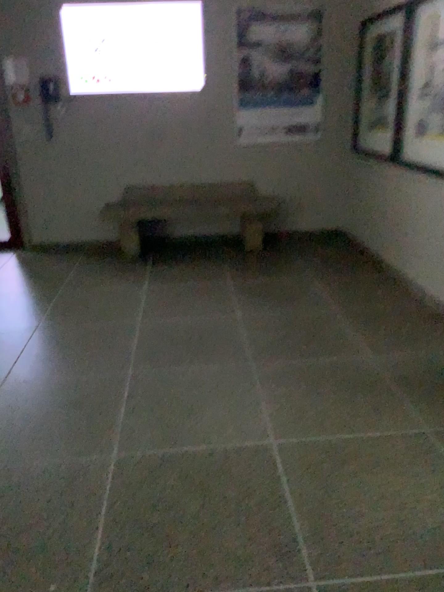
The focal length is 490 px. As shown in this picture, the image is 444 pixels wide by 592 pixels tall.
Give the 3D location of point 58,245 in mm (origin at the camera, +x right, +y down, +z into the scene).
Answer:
(-1639, -446, 4926)

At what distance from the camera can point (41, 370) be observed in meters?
2.71

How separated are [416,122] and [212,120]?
1.98 m

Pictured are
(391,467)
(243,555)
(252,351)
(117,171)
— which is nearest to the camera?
(243,555)

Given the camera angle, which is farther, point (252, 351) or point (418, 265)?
point (418, 265)

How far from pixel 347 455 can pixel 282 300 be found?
1.62 meters

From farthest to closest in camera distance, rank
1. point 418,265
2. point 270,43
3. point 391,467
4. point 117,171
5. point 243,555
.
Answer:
point 117,171 > point 270,43 > point 418,265 > point 391,467 > point 243,555

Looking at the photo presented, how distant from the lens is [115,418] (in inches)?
89.9

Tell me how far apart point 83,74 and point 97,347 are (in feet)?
9.39

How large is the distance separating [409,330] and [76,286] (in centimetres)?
246

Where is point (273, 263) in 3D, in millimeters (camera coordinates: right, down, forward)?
(448, -224, 4242)

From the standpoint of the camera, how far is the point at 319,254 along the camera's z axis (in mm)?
4434

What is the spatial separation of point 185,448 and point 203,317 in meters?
1.30

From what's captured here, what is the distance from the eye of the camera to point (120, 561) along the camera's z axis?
158 centimetres

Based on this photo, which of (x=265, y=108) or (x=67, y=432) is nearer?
(x=67, y=432)

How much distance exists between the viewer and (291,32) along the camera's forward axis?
4.56 m

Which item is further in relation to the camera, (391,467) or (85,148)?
(85,148)

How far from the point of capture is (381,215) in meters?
4.32

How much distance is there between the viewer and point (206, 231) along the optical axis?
4.75m

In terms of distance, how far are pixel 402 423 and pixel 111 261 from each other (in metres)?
2.99

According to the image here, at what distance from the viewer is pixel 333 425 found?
7.14 ft

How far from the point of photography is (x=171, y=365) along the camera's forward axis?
107 inches

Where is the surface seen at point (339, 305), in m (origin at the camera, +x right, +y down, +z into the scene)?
(0.82, 0.11, 3.39)
